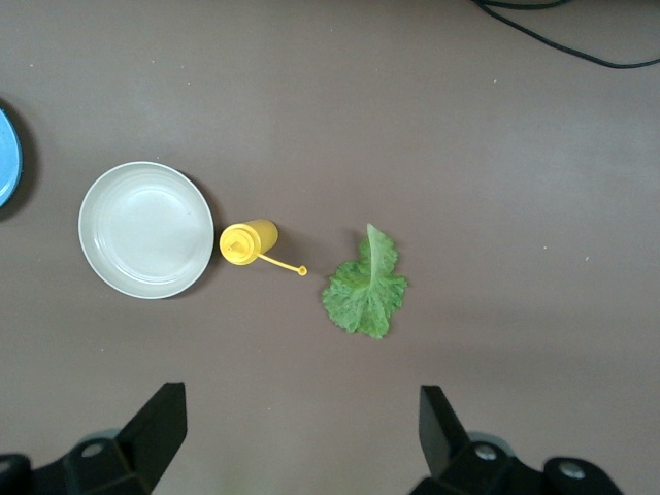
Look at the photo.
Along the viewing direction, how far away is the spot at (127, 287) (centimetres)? 59.0 cm
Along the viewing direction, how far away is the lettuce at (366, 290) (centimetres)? 57.7 cm
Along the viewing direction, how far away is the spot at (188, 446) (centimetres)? 64.3 cm
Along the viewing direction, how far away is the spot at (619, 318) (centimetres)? 59.6 cm
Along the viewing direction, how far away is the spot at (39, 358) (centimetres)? 62.8 cm
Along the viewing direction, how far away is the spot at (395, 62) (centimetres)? 55.4 cm
